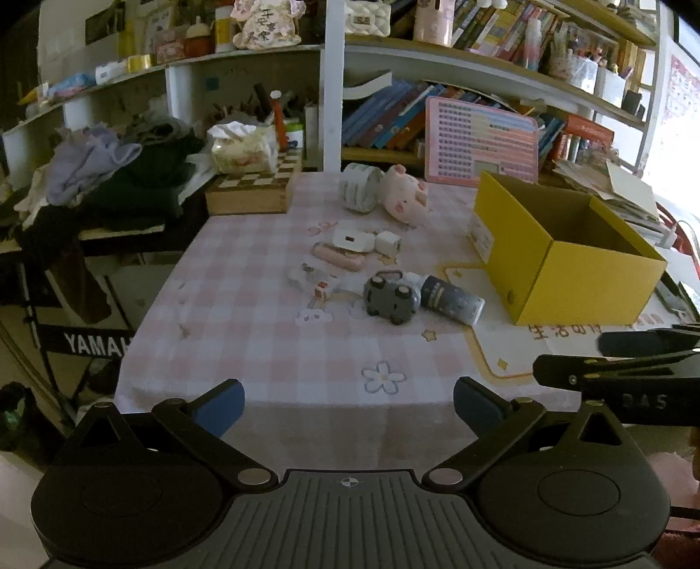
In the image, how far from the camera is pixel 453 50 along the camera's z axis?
21.35 inches

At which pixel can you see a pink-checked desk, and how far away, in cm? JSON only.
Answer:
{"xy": [244, 333], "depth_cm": 32.8}

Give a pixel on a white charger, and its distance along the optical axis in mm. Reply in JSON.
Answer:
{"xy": [365, 239], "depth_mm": 415}

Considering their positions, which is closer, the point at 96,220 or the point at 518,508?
the point at 518,508

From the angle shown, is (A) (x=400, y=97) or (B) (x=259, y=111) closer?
(A) (x=400, y=97)

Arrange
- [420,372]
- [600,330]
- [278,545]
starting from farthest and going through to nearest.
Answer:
[600,330] → [420,372] → [278,545]

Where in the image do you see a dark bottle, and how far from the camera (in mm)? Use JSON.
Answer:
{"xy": [450, 299], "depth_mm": 345}

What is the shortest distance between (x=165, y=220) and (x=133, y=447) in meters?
0.519

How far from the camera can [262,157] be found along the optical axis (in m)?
0.538

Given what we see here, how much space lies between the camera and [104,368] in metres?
1.053

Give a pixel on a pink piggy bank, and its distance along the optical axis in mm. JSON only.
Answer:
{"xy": [404, 201], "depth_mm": 495}

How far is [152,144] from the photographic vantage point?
0.522 m

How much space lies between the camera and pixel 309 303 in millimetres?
368

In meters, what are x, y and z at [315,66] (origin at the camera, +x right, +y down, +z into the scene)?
(-0.104, -0.684, 0.769)

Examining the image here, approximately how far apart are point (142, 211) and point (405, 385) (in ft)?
1.614

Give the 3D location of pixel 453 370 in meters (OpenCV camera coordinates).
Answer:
(0.099, 0.067, 0.303)

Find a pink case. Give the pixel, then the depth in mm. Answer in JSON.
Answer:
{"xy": [339, 256], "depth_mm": 419}

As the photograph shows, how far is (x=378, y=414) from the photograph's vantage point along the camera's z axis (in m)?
0.277

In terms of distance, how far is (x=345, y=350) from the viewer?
0.318 meters

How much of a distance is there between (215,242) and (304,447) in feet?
1.075

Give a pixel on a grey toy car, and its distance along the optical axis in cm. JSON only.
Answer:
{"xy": [390, 297], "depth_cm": 33.5}

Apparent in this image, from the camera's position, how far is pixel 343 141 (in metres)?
0.752

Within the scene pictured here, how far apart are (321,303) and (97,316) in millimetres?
530
